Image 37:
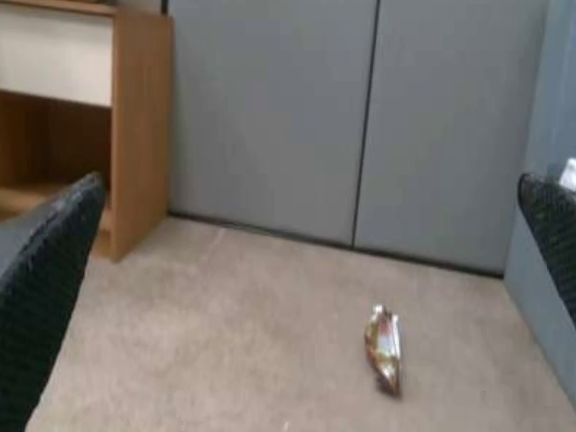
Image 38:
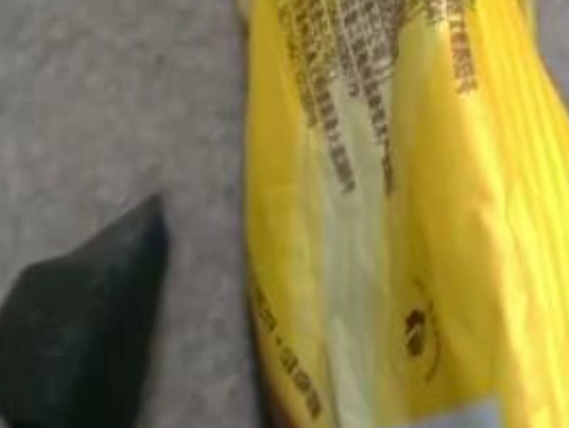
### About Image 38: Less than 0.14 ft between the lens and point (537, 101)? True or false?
false

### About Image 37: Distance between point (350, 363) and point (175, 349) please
1 ft

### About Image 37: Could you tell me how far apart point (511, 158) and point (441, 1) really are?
1 ft

